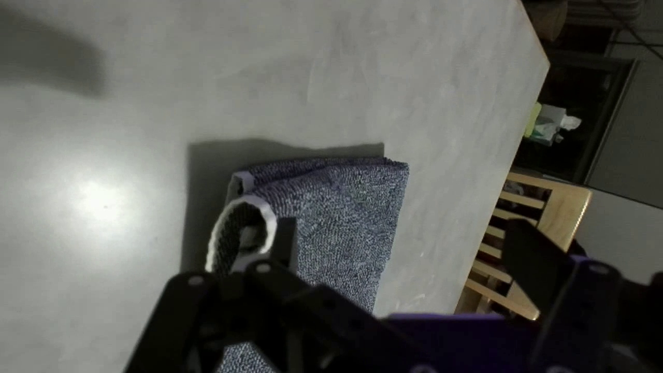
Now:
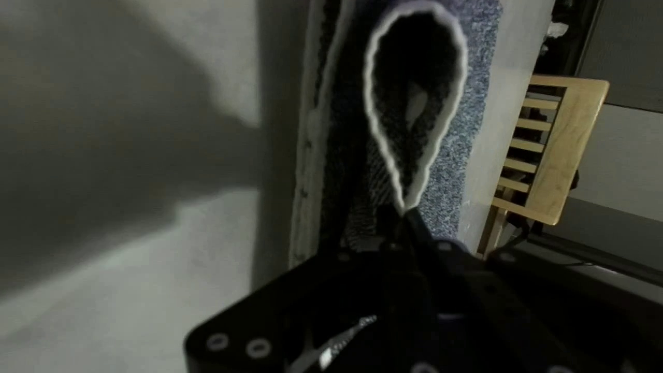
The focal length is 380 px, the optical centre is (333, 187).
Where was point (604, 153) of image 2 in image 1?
[616, 247]
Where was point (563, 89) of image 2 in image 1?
[549, 191]
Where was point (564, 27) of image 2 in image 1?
[577, 121]
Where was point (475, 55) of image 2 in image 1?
[379, 205]
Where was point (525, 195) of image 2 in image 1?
[508, 286]
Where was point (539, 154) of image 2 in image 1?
hidden
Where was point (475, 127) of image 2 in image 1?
[381, 256]
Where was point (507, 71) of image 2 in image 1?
[464, 186]
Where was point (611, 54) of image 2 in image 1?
[627, 150]
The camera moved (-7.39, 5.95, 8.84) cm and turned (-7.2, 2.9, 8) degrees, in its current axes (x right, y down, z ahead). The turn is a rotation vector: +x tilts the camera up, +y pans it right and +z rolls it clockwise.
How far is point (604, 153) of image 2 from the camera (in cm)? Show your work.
In image 1: (616, 247)
Lens distortion: small
Corrected for the turn = (616, 247) rotated by (7.2, -2.9, -8) degrees = (588, 161)
Disparity in x = 588 - 604 = -16 px
Pixels from centre = 588 - 333 = 255 px
Depth = (focal length * move right - pixels from centre * move ahead) / disparity = (380 * (-7.39) - 255 * 8.84) / (-16) = (-2808.2 - 2254.2) / (-16) = -5062.4 / (-16) = 316.4 cm
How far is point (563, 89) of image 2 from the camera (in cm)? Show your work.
In image 1: (549, 191)
Lens distortion: small
Corrected for the turn = (549, 191) rotated by (7.2, -2.9, -8) degrees = (522, 115)
Disparity in x = 522 - 563 = -41 px
Pixels from centre = 522 - 333 = 189 px
Depth = (focal length * move right - pixels from centre * move ahead) / disparity = (380 * (-7.39) - 189 * 8.84) / (-41) = (-2808.2 - 1670.76) / (-41) = -4478.96 / (-41) = 109.2 cm
